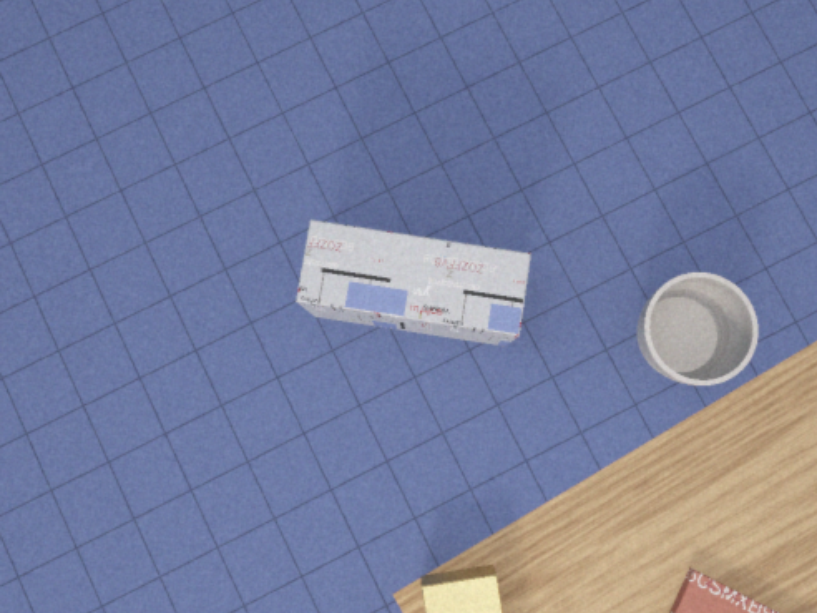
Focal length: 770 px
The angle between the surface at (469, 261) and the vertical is 90 deg.
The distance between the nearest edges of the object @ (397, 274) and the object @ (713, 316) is 68 mm.
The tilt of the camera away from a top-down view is 7 deg.
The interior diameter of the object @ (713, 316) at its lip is 55 mm.
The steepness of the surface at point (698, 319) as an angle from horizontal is 0 deg.
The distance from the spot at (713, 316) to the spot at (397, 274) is 192 mm.
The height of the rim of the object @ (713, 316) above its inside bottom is 36 mm.
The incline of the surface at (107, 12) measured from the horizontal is 0 deg.
